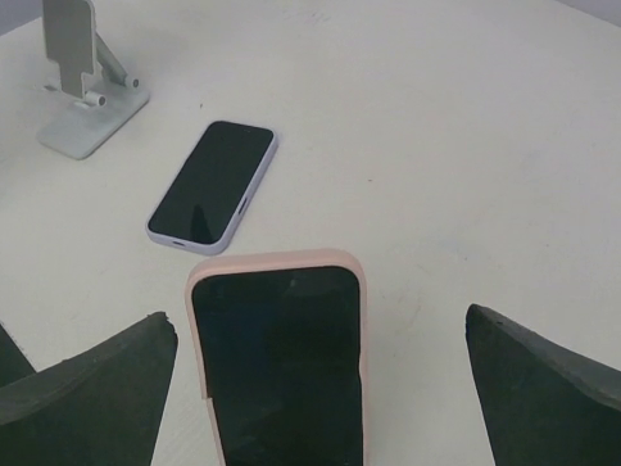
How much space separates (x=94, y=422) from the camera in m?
0.097

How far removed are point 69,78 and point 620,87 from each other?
1.855 feet

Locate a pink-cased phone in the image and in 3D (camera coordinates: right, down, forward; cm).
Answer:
[281,376], at (-1.3, 6.4, 22.1)

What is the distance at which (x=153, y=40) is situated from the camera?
618mm

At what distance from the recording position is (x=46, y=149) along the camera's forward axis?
1.683ft

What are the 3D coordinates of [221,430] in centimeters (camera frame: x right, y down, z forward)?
(-4.2, 9.3, 23.2)

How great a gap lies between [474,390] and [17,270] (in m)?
0.381

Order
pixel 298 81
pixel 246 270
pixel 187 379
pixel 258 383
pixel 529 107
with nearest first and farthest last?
pixel 246 270, pixel 258 383, pixel 187 379, pixel 529 107, pixel 298 81

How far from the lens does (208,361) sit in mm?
215

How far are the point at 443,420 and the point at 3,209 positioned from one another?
42.4 centimetres

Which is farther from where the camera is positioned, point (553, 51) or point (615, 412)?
point (553, 51)

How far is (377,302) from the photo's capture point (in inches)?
15.42

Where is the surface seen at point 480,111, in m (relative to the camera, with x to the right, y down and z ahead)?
(0.176, -0.126, 0.519)

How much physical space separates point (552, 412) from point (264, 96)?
0.498m

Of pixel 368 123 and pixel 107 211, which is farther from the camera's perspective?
pixel 368 123

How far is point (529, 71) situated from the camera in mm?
555

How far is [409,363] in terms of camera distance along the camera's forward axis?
1.180ft

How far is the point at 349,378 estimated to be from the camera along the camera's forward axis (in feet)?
0.730
